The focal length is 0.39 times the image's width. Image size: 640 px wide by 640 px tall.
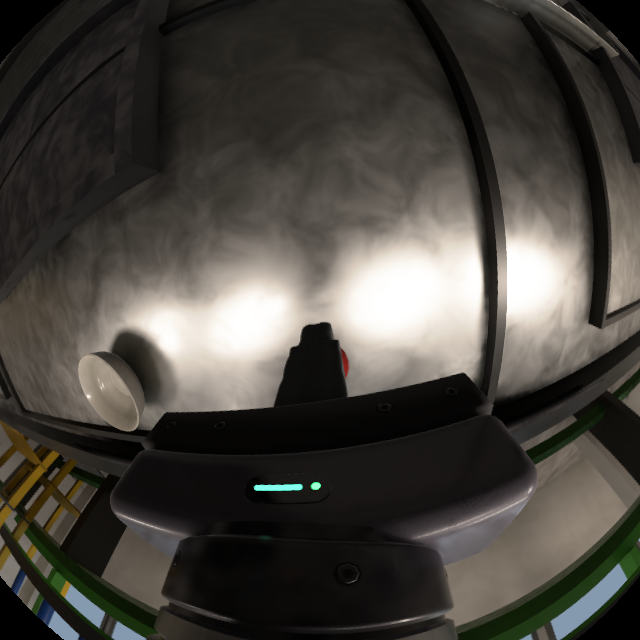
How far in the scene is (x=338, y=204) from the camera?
21.3 cm

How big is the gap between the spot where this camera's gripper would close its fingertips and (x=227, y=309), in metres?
0.12

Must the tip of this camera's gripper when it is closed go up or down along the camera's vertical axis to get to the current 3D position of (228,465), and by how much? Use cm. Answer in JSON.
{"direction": "down", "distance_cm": 2.3}

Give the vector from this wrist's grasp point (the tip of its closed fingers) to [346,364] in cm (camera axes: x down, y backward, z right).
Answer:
(2.8, -4.0, 2.5)

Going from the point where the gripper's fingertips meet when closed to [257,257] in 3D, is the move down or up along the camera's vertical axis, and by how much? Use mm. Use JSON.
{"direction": "up", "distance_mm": 74}

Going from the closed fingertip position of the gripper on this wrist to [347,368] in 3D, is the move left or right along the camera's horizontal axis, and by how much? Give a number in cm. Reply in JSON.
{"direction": "right", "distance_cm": 2.6}

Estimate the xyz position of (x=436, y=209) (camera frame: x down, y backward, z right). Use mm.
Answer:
(-110, -210, 116)

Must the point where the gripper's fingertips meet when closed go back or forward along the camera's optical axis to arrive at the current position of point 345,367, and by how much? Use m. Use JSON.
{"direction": "forward", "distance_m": 0.038}

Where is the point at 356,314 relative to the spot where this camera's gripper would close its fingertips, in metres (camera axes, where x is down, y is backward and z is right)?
(-0.019, -0.060, 0.037)

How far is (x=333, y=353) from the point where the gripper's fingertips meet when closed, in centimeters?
5.8

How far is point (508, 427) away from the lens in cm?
25.5

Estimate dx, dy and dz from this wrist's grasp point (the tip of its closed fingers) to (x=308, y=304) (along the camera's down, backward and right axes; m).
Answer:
(-0.029, -0.058, -0.011)

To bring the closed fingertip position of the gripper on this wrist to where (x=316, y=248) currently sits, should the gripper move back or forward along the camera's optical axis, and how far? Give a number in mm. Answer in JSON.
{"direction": "forward", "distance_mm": 41}

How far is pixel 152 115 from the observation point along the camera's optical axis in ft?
0.53

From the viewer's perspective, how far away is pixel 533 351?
27.8cm

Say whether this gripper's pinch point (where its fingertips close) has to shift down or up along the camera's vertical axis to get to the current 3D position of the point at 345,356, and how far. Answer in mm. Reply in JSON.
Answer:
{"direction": "down", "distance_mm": 21}

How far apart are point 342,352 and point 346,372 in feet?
0.06

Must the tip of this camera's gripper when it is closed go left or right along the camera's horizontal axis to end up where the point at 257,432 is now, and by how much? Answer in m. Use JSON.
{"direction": "left", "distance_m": 0.017}
